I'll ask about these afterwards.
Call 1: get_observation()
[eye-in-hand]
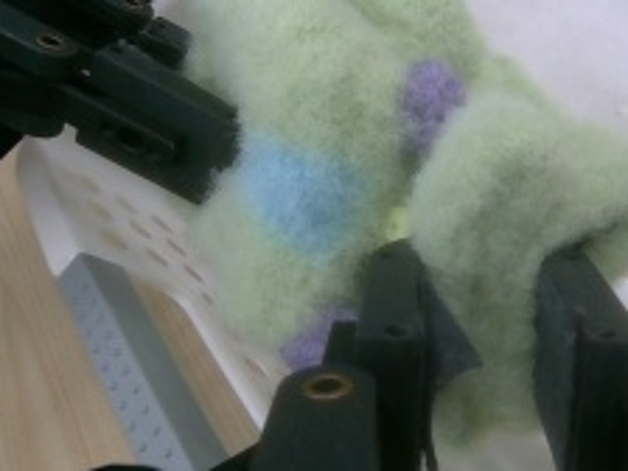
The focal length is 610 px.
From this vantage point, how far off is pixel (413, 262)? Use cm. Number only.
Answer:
8.6
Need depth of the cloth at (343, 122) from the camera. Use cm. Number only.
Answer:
9.6
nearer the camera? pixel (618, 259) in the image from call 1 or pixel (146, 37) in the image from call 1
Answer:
pixel (618, 259) in the image from call 1
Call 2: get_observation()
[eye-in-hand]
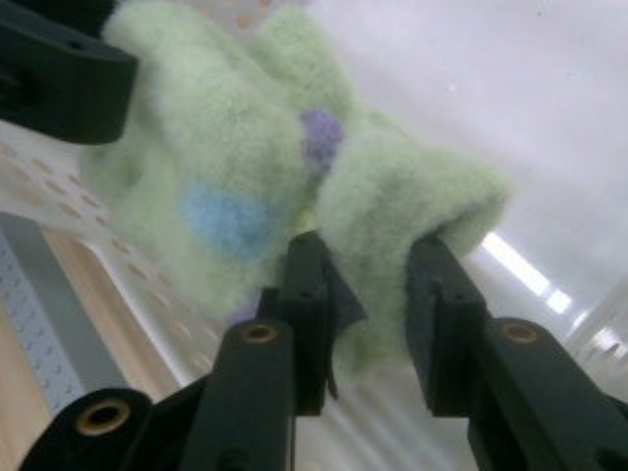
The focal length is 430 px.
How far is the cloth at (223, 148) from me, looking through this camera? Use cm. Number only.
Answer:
9.0
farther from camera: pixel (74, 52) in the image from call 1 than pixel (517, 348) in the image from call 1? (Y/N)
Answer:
Y
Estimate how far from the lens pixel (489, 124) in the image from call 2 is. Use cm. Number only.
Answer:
16.8
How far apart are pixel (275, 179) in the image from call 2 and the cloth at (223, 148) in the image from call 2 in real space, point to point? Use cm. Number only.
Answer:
1.3
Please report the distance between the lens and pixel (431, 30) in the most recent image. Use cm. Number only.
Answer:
19.2
